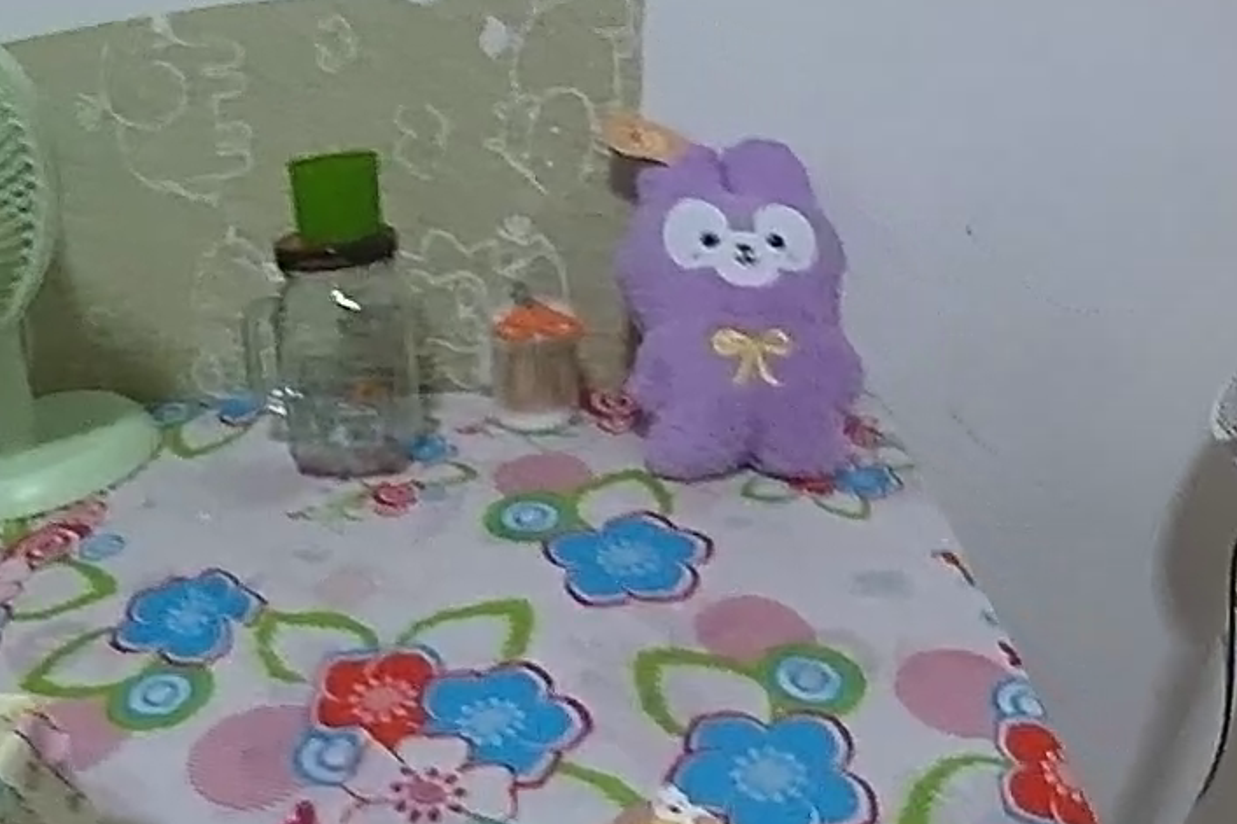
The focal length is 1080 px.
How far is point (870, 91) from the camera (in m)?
0.631
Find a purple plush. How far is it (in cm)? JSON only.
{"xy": [728, 266], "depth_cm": 59.7}
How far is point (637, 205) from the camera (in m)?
0.686
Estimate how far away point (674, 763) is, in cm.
40.6
